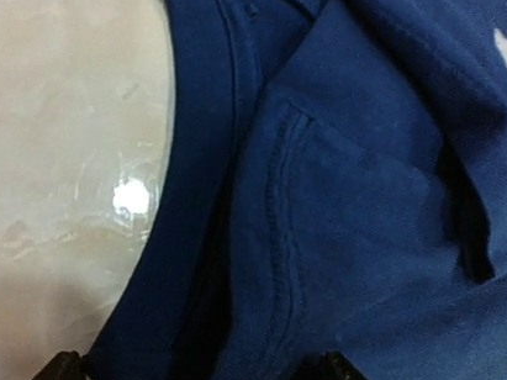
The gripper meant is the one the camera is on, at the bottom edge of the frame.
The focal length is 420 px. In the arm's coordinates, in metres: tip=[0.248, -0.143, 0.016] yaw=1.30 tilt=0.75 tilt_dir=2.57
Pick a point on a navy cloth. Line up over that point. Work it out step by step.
Navy cloth: pixel (375, 200)
Spot straight below the gripper: (199, 377)
Gap right in the picture ≈ 0.057 m
Gap up in the picture ≈ 0.047 m
Picture right, in the arm's axes = (cos(yaw), sin(yaw)) = (cos(1.30), sin(1.30)) = (0.267, 0.964)
Picture up, in the arm's axes = (-sin(yaw), cos(yaw)) = (-0.964, 0.267)
Move = gap right × picture right + gap up × picture up = 0.057 × (0.267, 0.964) + 0.047 × (-0.964, 0.267) = (-0.030, 0.067) m
Goal = tip + move = (0.248, -0.143) + (-0.030, 0.067) = (0.218, -0.076) m
Length of the move = √((-0.030)² + 0.067²) = 0.073 m
Lined up before the move (within 0.02 m)? 0.073 ≥ 0.02, so no
